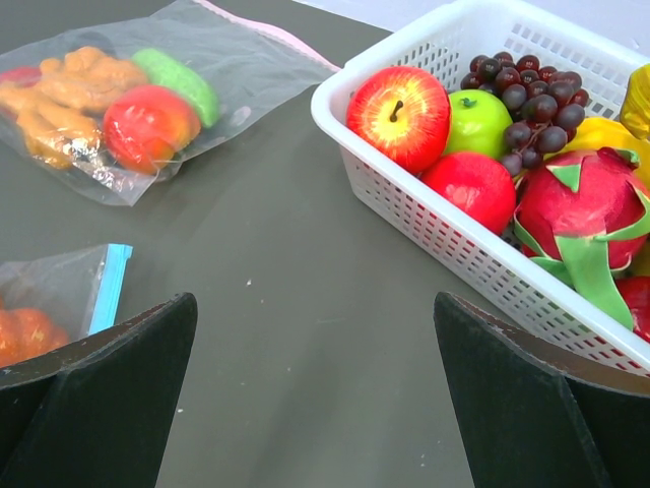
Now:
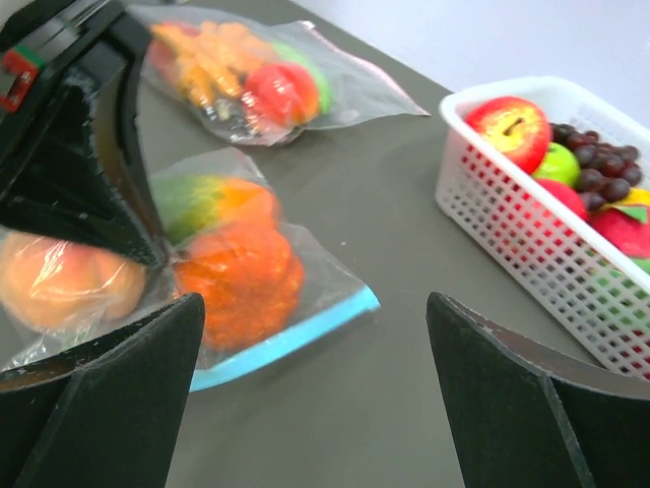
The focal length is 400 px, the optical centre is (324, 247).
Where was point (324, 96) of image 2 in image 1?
[203, 106]
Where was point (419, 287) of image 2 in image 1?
[341, 310]
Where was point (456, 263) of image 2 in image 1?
[382, 269]
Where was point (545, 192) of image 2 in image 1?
[440, 200]
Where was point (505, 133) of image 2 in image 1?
[391, 119]
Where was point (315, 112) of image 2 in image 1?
[190, 136]
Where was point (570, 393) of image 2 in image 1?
on the gripper
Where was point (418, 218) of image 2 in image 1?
[336, 221]
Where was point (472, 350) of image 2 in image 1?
on the gripper
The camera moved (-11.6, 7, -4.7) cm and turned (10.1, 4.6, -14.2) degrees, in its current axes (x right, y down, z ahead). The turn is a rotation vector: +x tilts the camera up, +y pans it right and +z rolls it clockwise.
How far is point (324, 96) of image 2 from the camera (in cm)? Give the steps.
Same point in image 1: (203, 106)
Lens distortion: small
Without the rotation = (203, 106) rotated by (-10.1, -4.6, 14.2) degrees = (204, 150)
Disparity in x = 204 - 324 = -120 px
Pixels from centre = 204 - 324 = -120 px
Depth = (focal length * move right - pixels from centre * move ahead) / disparity = (400 * (-11.6) - (-120) * (-4.7)) / (-120) = (-4640 - 564) / (-120) = -5204 / (-120) = 43.4 cm
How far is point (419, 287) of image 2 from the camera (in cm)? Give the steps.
Same point in image 1: (341, 310)
Lens distortion: small
Without the rotation = (341, 310) rotated by (-10.1, -4.6, 14.2) degrees = (283, 383)
Disparity in x = 283 - 419 = -136 px
Pixels from centre = 283 - 324 = -41 px
Depth = (focal length * move right - pixels from centre * move ahead) / disparity = (400 * (-11.6) - (-41) * (-4.7)) / (-136) = (-4640 - 192.7) / (-136) = -4832.7 / (-136) = 35.5 cm
